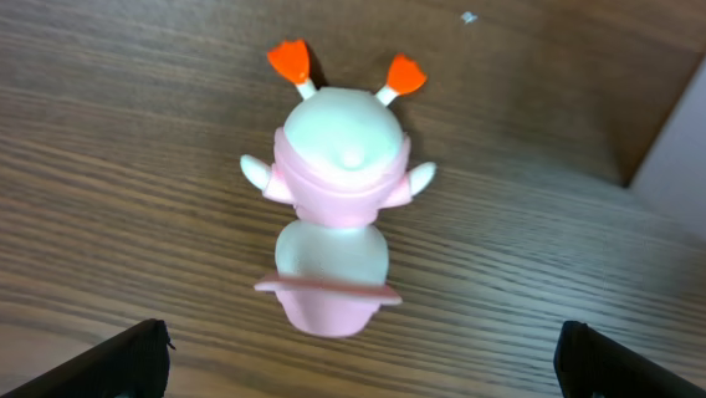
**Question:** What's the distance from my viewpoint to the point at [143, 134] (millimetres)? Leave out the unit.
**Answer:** 185

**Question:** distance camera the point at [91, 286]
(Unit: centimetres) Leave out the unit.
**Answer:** 21.8

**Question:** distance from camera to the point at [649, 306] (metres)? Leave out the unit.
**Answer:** 0.238

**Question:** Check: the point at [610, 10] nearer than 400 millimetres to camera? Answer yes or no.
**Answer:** yes

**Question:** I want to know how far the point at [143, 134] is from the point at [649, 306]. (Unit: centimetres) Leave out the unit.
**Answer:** 29.5

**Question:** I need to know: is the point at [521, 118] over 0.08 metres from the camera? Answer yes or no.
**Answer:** yes

